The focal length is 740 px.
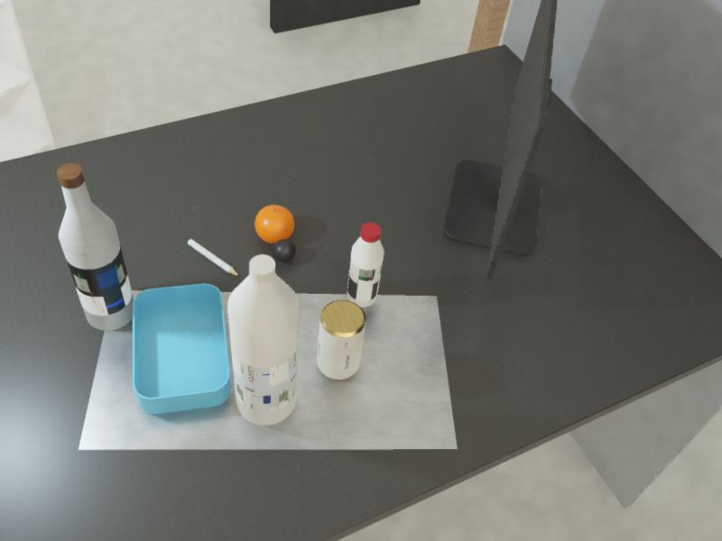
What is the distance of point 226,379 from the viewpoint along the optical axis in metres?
1.106

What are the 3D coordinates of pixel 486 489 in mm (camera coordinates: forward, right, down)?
(1890, 323, 562)

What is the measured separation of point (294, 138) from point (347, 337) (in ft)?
1.894

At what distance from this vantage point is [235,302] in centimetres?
89.3

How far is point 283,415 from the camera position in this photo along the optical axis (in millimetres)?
1064

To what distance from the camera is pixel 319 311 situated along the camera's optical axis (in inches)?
47.39

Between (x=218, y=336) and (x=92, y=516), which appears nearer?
(x=92, y=516)

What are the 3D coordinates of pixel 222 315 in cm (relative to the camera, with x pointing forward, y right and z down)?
(113.1, -21.3, 6.9)

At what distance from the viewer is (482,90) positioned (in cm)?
162.7

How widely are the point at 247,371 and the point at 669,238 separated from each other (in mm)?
861

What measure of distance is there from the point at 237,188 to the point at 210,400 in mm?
457

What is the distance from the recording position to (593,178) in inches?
57.89

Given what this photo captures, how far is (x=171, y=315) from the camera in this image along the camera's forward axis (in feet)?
3.842

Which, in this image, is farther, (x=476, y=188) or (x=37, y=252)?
(x=476, y=188)

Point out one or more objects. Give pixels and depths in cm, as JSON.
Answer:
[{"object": "pen", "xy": [212, 257], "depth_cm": 124.6}, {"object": "bottle", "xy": [365, 266], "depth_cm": 113.7}, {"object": "can", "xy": [340, 339], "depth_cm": 103.7}]

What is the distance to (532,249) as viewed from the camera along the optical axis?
1320 mm

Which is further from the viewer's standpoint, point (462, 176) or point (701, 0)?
point (462, 176)

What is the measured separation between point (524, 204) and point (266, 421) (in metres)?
0.655
